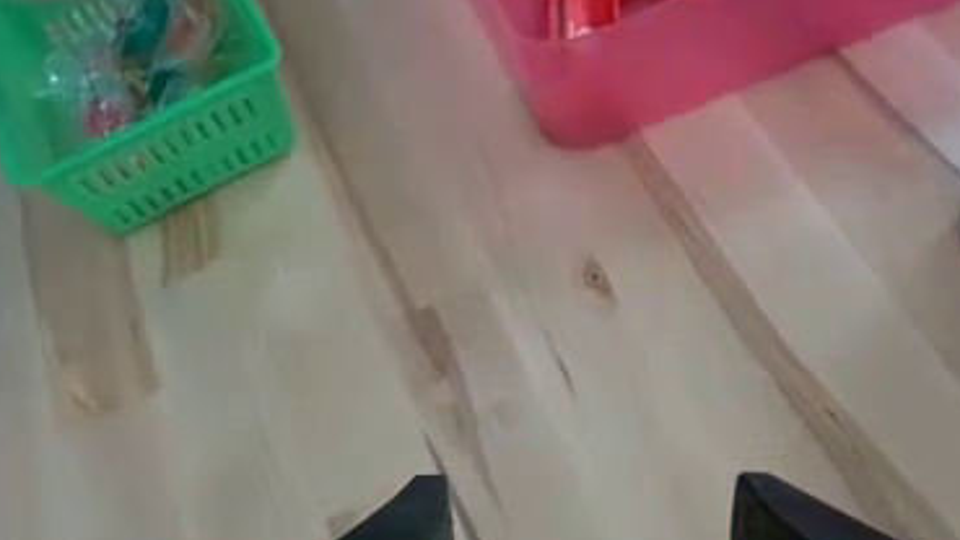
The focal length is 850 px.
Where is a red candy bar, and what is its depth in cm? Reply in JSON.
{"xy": [582, 3], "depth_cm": 37.3}
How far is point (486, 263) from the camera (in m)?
0.34
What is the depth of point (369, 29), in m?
0.40
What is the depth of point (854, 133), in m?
0.34
